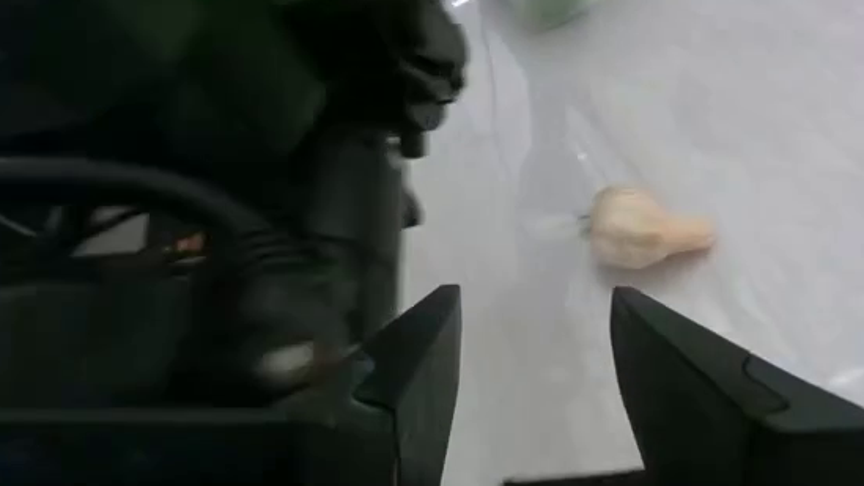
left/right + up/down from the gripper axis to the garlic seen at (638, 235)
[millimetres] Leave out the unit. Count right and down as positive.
58, 39

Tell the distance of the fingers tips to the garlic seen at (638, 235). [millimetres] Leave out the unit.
148

